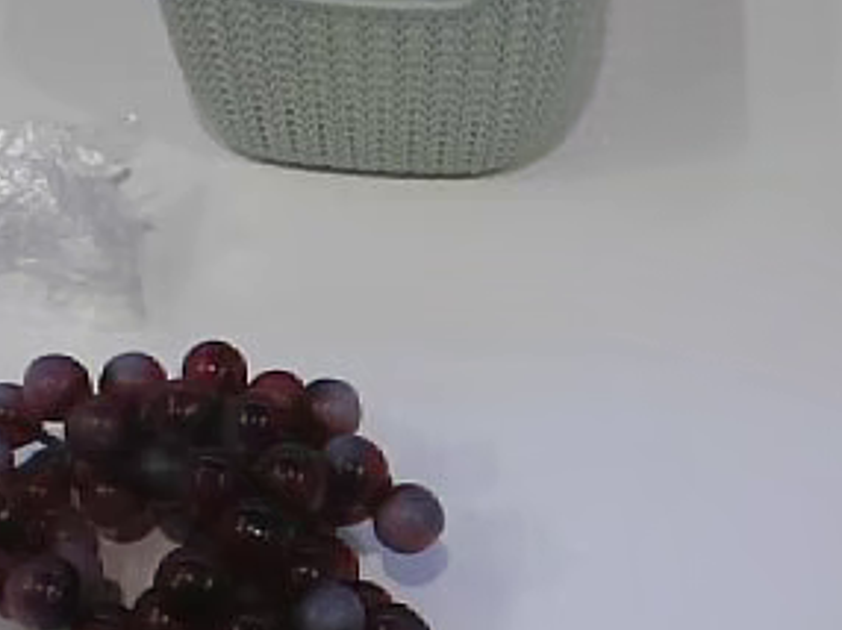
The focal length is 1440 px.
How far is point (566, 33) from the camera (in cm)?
47.5
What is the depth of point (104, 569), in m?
0.395
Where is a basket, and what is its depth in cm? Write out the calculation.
Location: (375, 16)
Edges: (166, 19), (605, 19)
Apparent span = 605 - 166 = 439 px
Real span ≈ 14.6 cm
Distance from the camera = focal length × real span / apparent span = 1440 × 14.6 / 439 = 47.9 cm
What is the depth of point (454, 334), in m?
0.460
